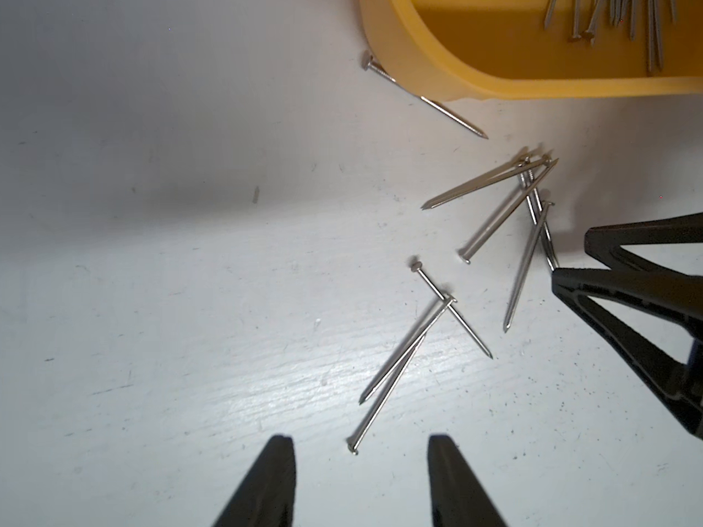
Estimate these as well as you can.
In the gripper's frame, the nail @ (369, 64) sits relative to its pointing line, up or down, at 3.1 in up.
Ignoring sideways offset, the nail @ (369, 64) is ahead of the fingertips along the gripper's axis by 5.2 in.
